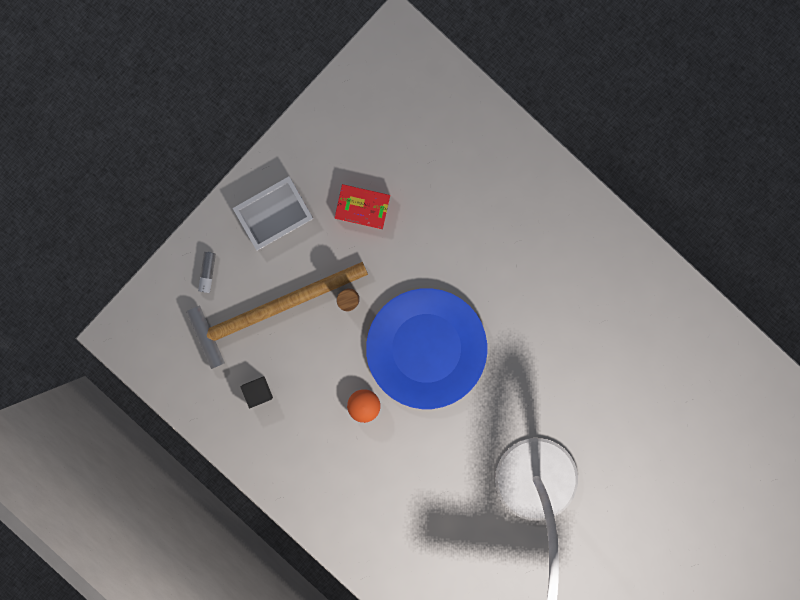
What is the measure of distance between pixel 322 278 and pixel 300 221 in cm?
11.0

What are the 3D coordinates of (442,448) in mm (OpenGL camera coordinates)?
(75, -261, -2793)

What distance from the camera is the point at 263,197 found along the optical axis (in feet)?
9.109

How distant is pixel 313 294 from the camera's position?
2.761 m

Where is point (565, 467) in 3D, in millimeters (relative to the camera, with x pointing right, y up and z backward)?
(289, -293, -2775)

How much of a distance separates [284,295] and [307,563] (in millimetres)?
959

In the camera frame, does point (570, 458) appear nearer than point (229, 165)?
Yes

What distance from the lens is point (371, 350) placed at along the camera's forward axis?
2769 mm

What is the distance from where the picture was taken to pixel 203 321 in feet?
9.070

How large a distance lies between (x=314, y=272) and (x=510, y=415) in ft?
1.398

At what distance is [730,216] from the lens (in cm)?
349.4

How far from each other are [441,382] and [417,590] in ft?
1.217

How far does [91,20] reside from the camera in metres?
3.486

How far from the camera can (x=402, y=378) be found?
9.128ft

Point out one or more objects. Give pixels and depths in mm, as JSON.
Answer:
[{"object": "ball", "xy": [363, 406], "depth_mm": 2733}, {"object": "hammer", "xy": [264, 311], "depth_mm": 2761}]

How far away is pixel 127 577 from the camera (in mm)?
2547

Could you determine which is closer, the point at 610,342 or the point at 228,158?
the point at 610,342
